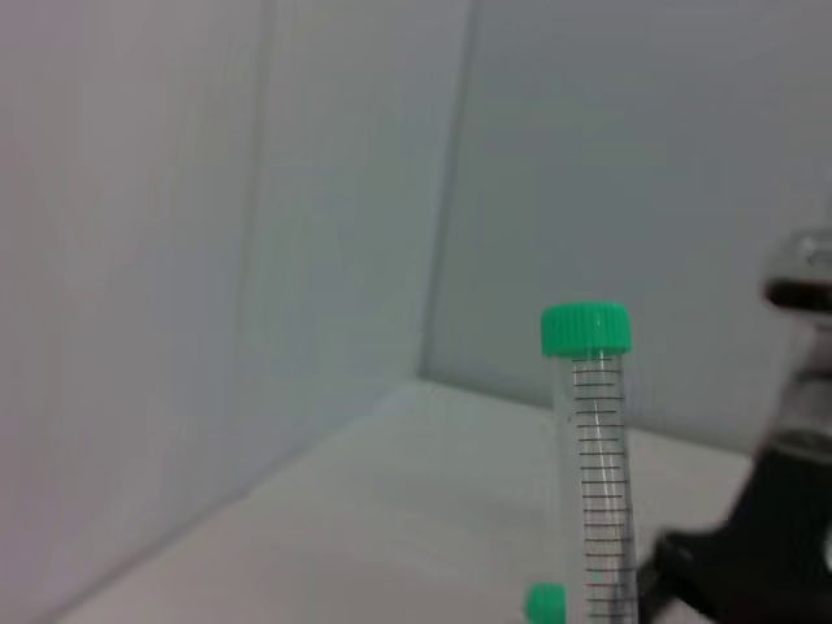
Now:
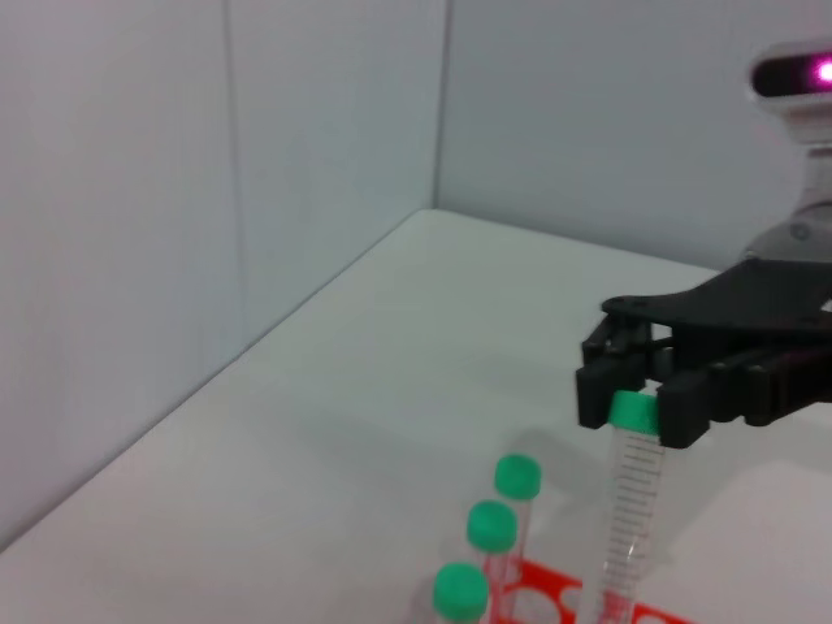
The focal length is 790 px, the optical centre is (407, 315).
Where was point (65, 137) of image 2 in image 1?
[71, 243]
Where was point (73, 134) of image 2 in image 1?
[78, 241]
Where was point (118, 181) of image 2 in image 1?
[115, 294]
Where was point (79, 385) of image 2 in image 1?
[45, 507]
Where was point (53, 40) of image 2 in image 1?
[73, 150]
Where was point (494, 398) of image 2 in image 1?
[477, 546]
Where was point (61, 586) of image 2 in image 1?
out of view
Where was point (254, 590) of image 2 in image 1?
out of view
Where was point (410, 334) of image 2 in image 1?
[387, 481]
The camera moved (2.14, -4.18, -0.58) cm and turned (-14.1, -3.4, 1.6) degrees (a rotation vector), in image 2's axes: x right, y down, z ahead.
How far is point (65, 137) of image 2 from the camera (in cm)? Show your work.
Match in image 1: (71, 243)
Lens distortion: small
Without the rotation = (71, 243) rotated by (14.1, 3.4, -1.6) degrees = (105, 52)
Shift in y = 52 - 137 = -85 px
Pixels from centre = 52 - 315 = -263 px
Depth = (focal length · move down - pixels from centre · move ahead) / shift = (790 · (-4.18) - (-263) · (-0.58)) / (-85) = (-3302.2 - 152.54) / (-85) = -3454.74 / (-85) = 40.6 cm
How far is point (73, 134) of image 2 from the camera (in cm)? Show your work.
Match in image 1: (78, 241)
Lens distortion: small
Without the rotation = (78, 241) rotated by (14.1, 3.4, -1.6) degrees = (111, 49)
Shift in y = 49 - 134 = -85 px
Pixels from centre = 49 - 315 = -266 px
Depth = (focal length · move down - pixels from centre · move ahead) / shift = (790 · (-4.18) - (-266) · (-0.58)) / (-85) = (-3302.2 - 154.28) / (-85) = -3456.48 / (-85) = 40.7 cm
